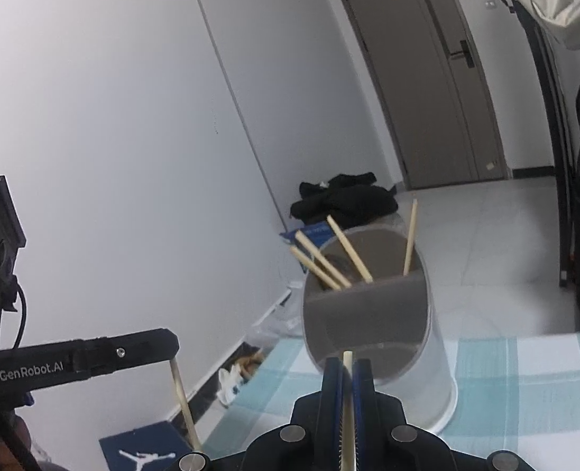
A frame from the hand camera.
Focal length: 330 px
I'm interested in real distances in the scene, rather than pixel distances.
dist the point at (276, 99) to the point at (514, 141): 1.7 m
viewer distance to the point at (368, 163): 2.4 m
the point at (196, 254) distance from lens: 1.2 m
